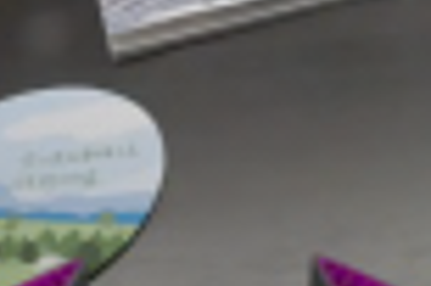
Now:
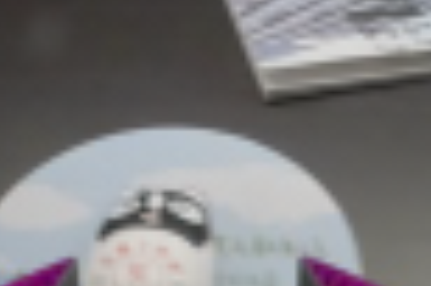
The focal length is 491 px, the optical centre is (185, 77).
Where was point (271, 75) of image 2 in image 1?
[117, 39]
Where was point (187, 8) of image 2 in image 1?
[71, 12]
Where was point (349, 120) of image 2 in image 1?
[182, 63]
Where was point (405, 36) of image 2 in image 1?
out of view
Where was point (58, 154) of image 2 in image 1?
out of view
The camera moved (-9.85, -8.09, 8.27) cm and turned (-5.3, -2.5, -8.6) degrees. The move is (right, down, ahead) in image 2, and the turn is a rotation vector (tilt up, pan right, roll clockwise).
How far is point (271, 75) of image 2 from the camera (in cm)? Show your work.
Same point in image 1: (117, 39)
Lens distortion: small
With the camera's turn undone = (117, 39) rotated by (5.3, 2.5, 8.6) degrees = (148, -15)
Shift in x = 148 - 271 = -123 px
Pixels from centre = 148 - 185 = -37 px
Depth = (focal length · move right - pixels from centre · move ahead) / shift = (491 · (-9.85) - (-37) · 8.27) / (-123) = (-4836.35 - (-305.99)) / (-123) = -4530.36 / (-123) = 36.8 cm
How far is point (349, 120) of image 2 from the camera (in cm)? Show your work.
Same point in image 1: (182, 63)
Lens distortion: too large to triangulate
Estimated depth ≈ 34.0 cm
